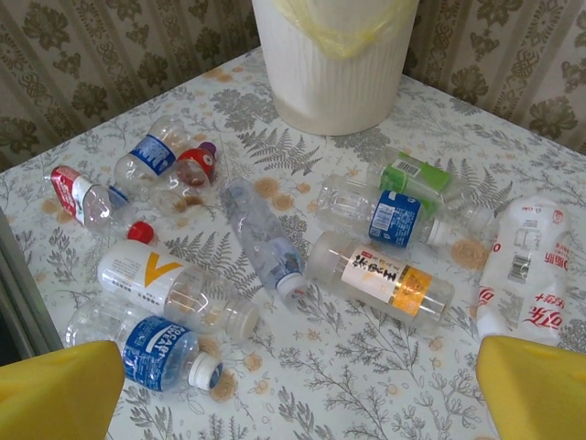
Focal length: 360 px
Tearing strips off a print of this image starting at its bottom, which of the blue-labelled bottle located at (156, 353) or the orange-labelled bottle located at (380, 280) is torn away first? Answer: The blue-labelled bottle
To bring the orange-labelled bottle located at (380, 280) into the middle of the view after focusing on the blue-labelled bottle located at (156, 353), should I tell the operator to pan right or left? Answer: Right
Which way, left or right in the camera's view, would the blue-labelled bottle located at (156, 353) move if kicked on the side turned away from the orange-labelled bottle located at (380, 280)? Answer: Right
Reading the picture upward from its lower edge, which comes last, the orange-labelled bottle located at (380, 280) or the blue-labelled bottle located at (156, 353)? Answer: The orange-labelled bottle
